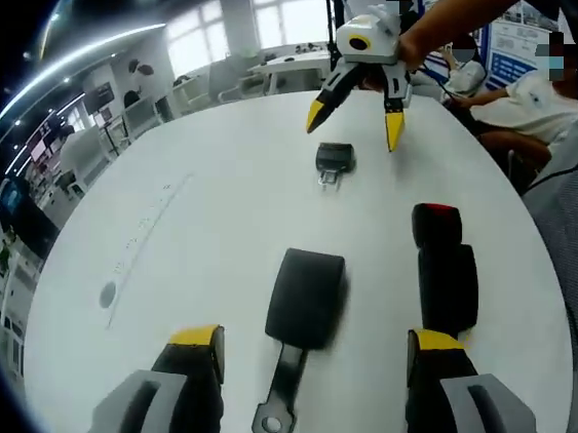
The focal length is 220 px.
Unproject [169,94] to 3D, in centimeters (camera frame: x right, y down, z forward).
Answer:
(-203.1, -202.6, 281.5)

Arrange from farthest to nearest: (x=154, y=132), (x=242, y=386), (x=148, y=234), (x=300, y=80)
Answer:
(x=300, y=80) > (x=154, y=132) > (x=148, y=234) > (x=242, y=386)

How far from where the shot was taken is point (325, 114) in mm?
277

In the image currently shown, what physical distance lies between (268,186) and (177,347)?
0.24m

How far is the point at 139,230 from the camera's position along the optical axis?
11.48 inches

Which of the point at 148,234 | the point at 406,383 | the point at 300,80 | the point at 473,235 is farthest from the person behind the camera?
the point at 300,80

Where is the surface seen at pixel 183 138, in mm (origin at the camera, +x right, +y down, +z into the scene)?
(-303, -223, 536)

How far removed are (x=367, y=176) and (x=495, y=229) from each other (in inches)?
7.30

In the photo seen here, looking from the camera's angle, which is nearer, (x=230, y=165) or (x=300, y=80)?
(x=230, y=165)

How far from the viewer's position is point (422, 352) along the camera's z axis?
6.9 centimetres

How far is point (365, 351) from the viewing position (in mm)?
134

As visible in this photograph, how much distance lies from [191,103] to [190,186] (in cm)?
270.9

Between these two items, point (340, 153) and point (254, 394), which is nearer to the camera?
point (254, 394)

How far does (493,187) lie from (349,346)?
0.31 meters

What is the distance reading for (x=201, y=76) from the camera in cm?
281.4

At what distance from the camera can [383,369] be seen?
12.0cm

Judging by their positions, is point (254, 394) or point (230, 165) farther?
point (230, 165)

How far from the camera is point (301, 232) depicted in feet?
0.74

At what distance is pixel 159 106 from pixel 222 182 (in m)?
3.47

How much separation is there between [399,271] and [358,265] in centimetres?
3.9

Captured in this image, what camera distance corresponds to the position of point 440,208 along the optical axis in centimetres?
17.3

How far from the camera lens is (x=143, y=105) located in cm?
250.6

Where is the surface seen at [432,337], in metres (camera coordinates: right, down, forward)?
(0.068, 0.058, 0.076)
